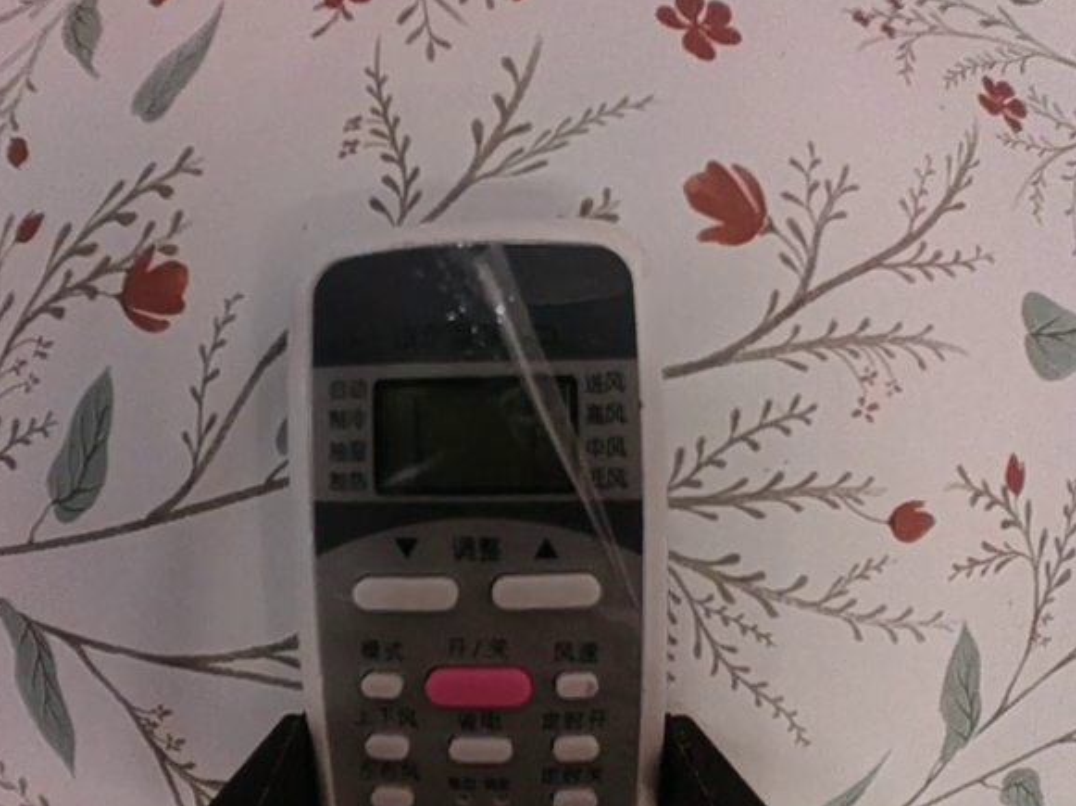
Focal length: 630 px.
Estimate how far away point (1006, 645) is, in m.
0.090
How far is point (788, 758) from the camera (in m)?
0.094
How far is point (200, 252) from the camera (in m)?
0.106
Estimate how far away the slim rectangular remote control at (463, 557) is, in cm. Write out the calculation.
True size: about 4.8 cm
Opposite edges: (315, 562), (663, 551)
Size in pixels = sqrt((663 - 315)^2 + (562 - 551)^2) = 348 px
Distance from the camera = focal length * true size / size in pixels = 630 * 4.8 / 348 = 8.7 cm
